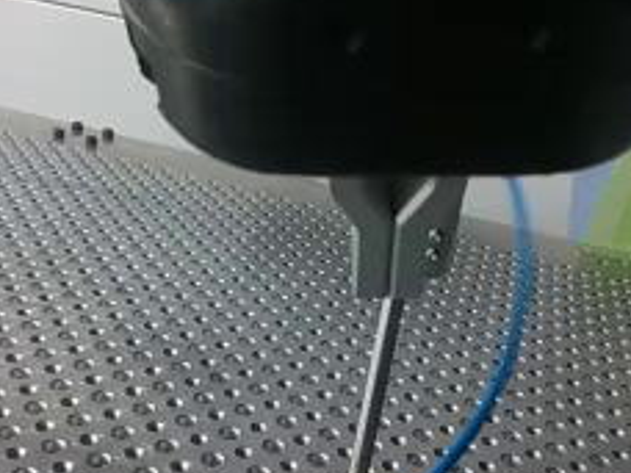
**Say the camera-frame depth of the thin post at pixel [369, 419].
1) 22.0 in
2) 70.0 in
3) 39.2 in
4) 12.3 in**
4

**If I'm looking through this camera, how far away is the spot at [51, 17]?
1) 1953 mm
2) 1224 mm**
2

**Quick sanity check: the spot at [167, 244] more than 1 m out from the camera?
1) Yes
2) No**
2

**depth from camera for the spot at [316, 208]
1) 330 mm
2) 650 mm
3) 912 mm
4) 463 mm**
2

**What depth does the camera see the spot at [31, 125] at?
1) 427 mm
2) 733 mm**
2

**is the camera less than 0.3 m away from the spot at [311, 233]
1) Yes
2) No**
2

